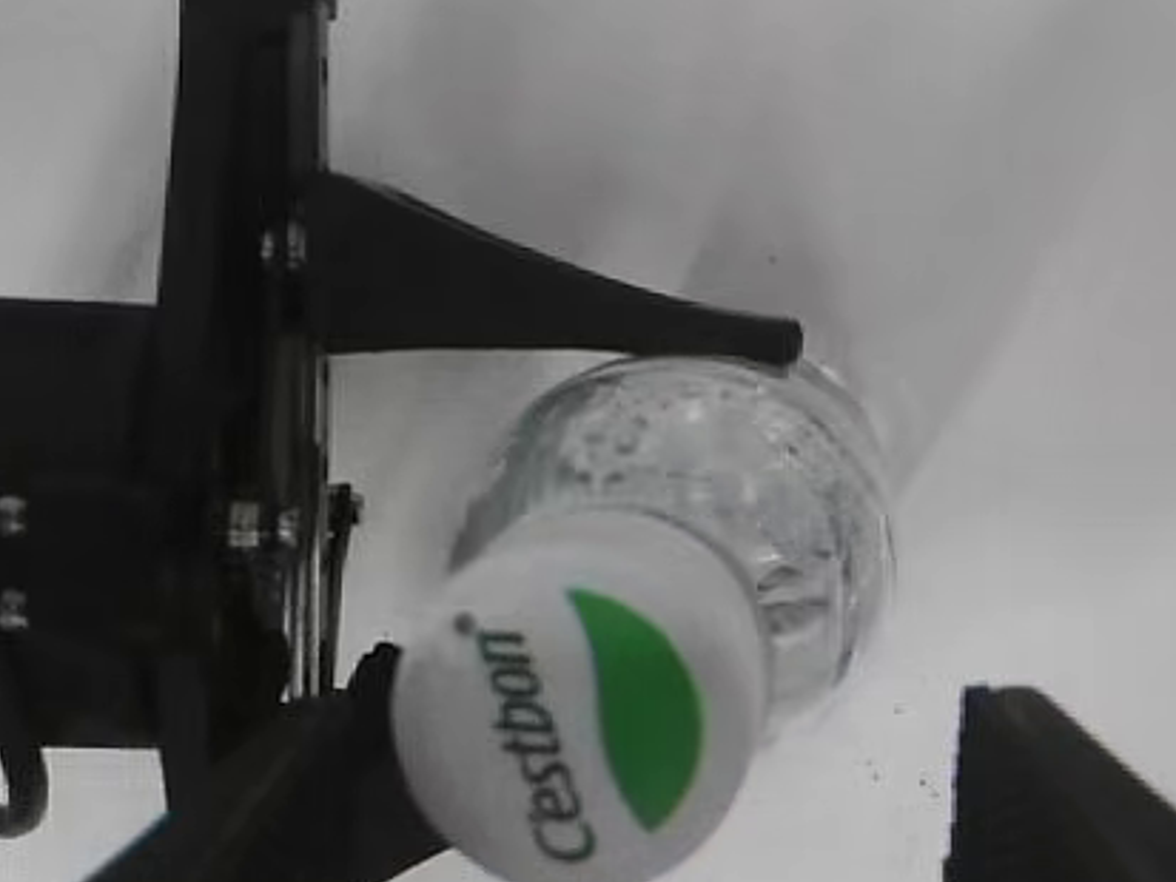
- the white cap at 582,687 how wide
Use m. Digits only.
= 0.029
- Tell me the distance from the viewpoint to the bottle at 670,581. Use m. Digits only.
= 0.116
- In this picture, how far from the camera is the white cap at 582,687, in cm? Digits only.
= 11.3
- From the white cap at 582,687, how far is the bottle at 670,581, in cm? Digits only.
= 1.1
